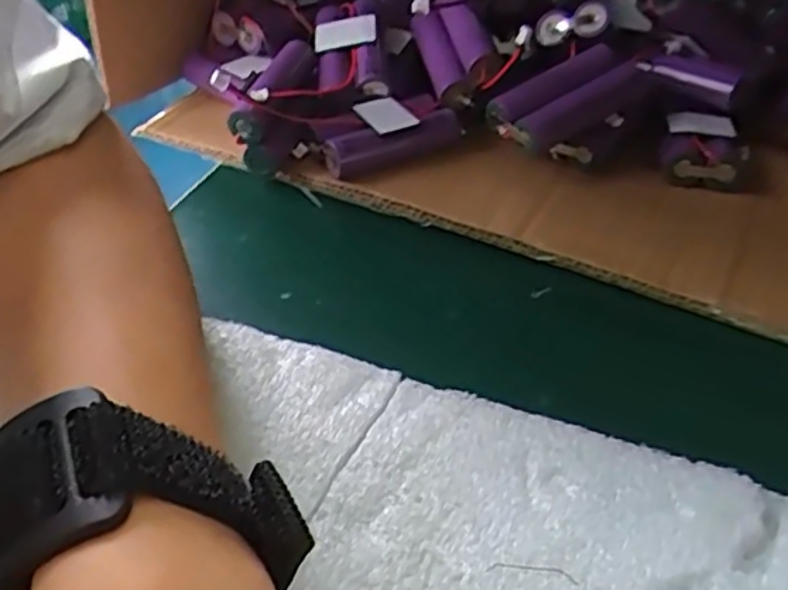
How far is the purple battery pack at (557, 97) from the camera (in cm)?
36.4
